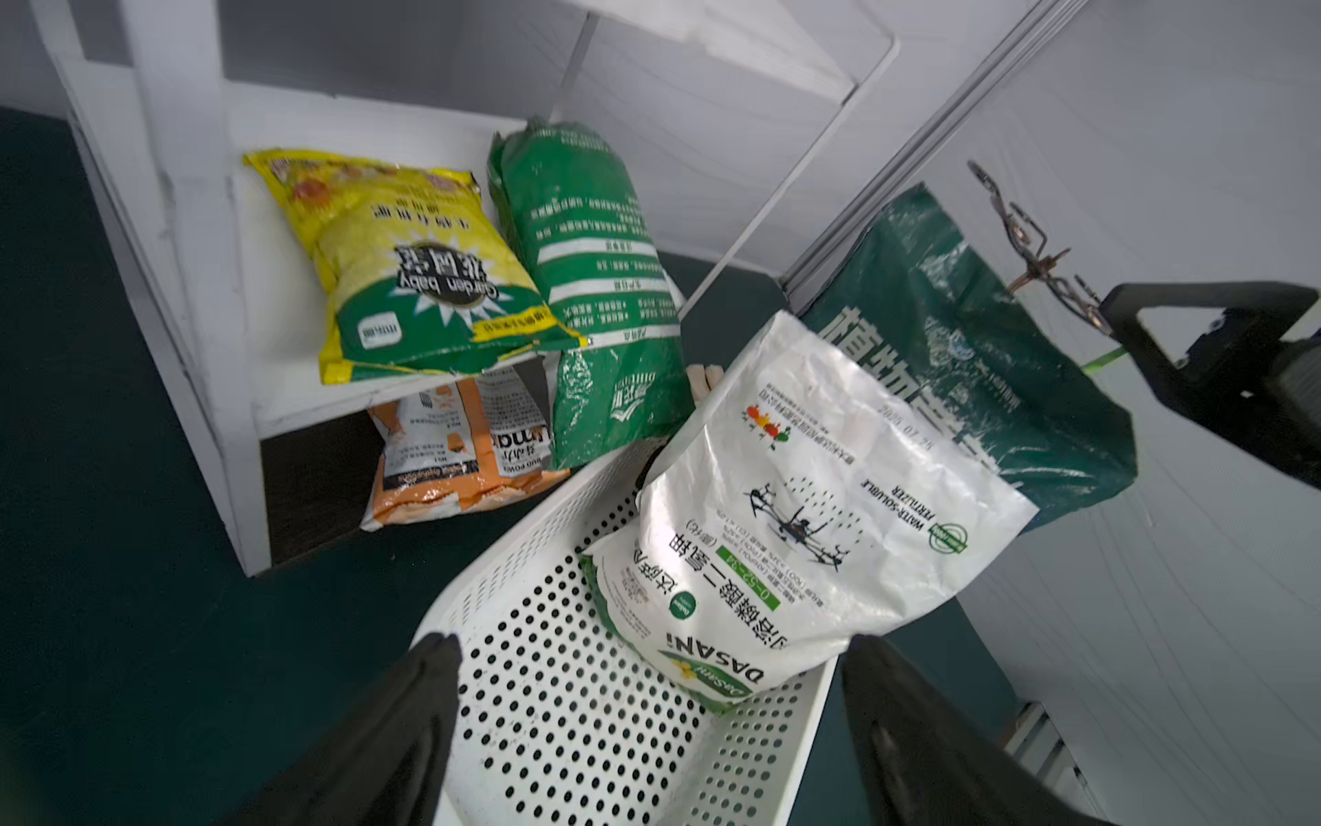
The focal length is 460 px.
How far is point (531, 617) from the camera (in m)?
0.354
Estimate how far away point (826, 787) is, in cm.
40.4
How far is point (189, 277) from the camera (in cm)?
11.5
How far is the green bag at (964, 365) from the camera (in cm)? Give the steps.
True size ≈ 21.2 cm
Edge pixels: (855, 244), (1089, 505)
Size in pixels = √((1089 - 855)² + (505 - 244)²) = 351 px
Distance from the camera = focal length × true size / size in pixels = 460 × 21.2 / 351 = 27.8 cm
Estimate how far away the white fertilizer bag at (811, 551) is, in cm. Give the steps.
True size ≈ 18.1 cm
Edge pixels: (676, 434), (898, 626)
Size in pixels = √((898 - 676)² + (626 - 434)²) = 294 px
Distance from the camera = focal length × true size / size in pixels = 460 × 18.1 / 294 = 28.3 cm
